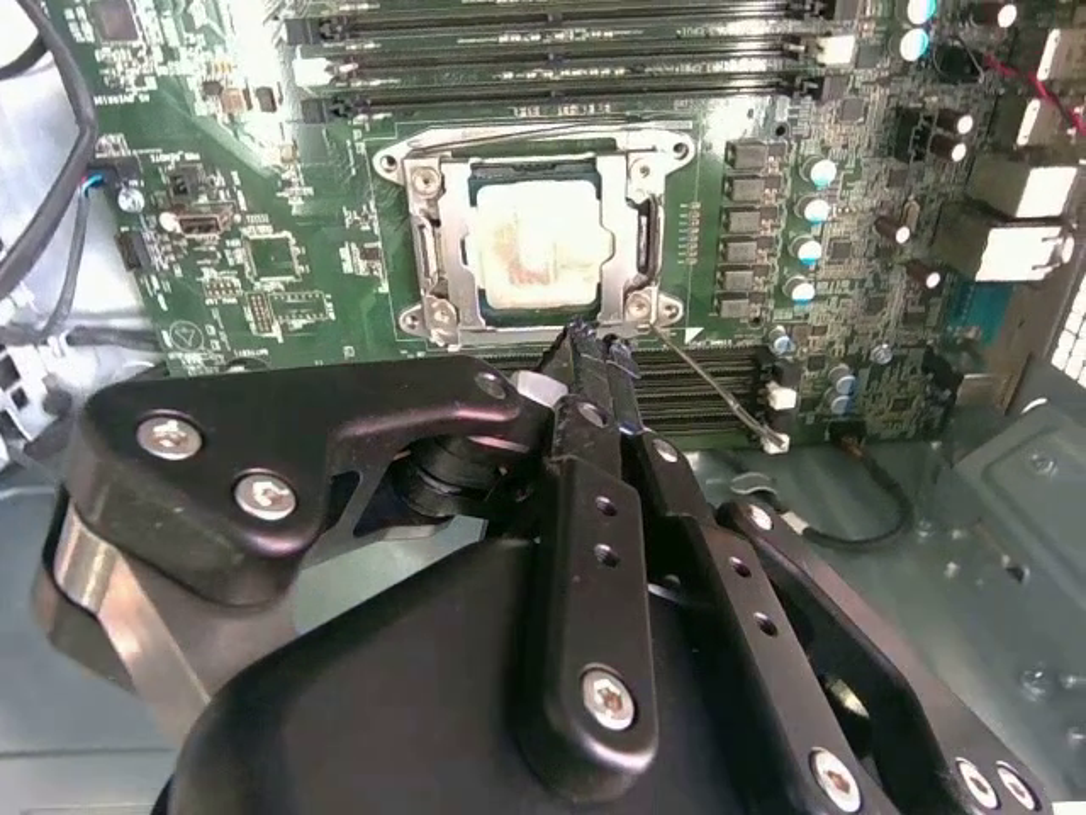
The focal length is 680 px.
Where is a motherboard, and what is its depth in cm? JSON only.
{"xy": [817, 191], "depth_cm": 22.1}
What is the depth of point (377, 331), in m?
0.248
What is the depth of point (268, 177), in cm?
21.9
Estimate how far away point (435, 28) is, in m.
0.194
